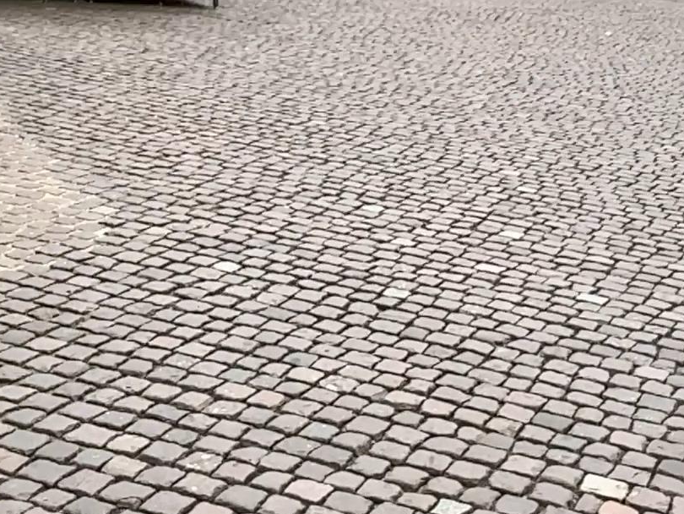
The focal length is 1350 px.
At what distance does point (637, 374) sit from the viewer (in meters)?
4.20

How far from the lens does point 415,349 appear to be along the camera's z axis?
4.24 meters

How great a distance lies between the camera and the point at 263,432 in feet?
11.9

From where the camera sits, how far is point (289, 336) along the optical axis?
4277 mm

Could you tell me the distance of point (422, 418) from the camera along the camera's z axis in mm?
3754

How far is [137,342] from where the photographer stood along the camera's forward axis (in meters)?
4.20

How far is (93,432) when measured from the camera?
355 cm
